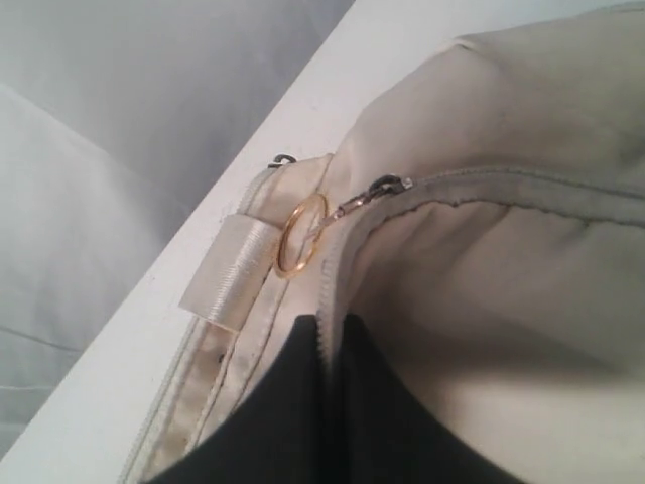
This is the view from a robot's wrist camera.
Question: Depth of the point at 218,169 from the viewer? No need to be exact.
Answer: 54cm

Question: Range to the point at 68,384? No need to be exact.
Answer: 41cm

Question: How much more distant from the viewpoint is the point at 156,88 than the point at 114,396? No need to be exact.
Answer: 7cm

